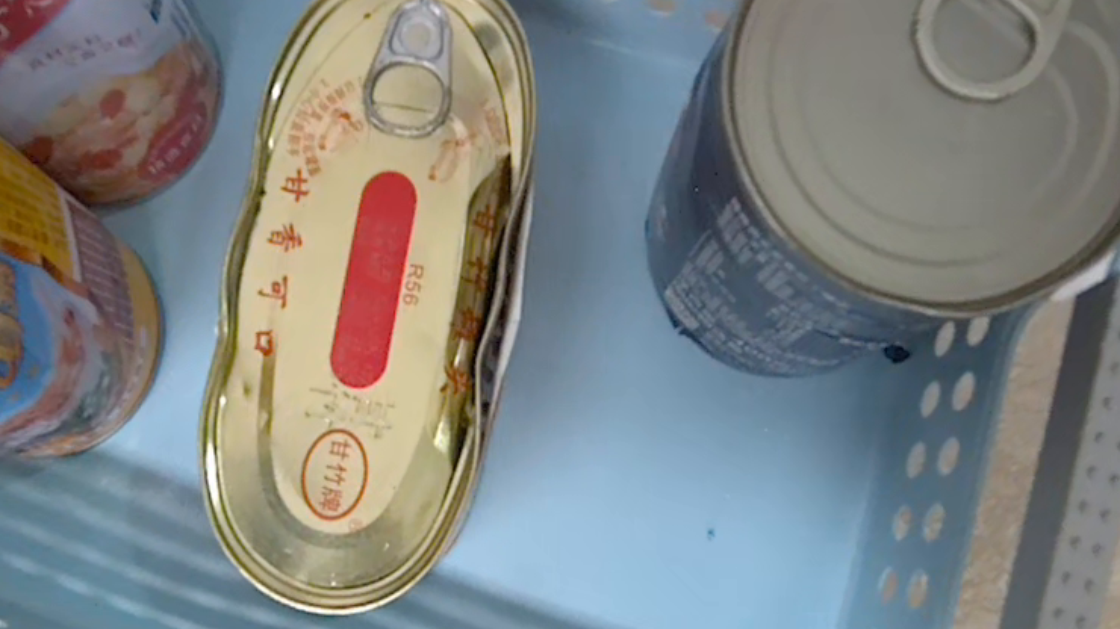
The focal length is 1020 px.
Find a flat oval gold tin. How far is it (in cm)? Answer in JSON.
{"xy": [368, 288], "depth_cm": 24.5}
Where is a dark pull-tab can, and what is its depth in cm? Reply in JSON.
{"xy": [919, 117], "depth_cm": 17.7}
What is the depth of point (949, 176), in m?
0.176
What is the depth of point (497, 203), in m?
0.249
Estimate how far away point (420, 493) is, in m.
0.240
